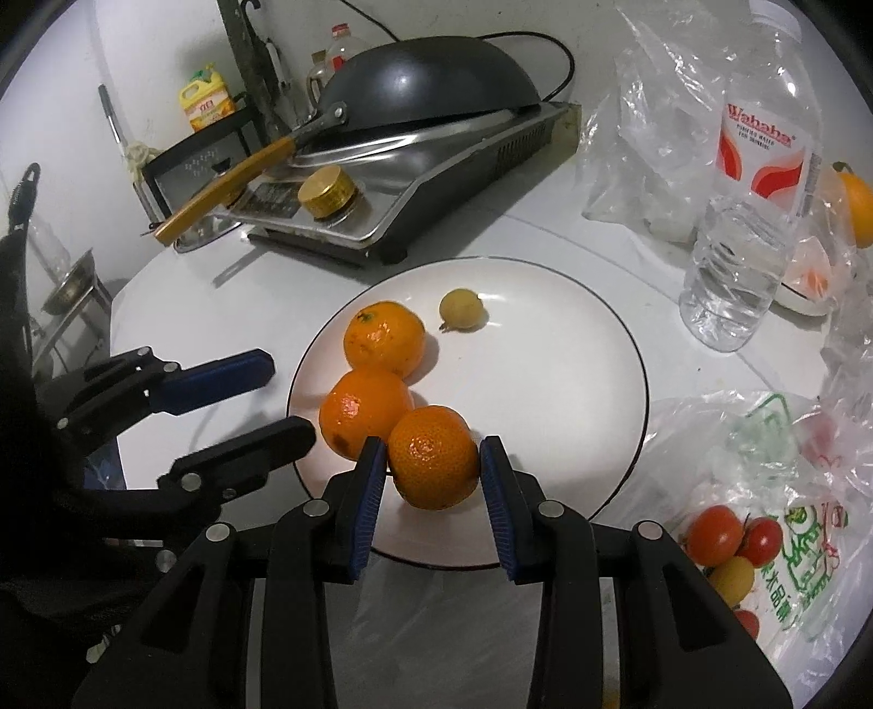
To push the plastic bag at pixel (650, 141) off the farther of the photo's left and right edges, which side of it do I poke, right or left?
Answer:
Right
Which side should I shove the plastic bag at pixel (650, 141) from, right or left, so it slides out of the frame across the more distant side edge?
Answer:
Right
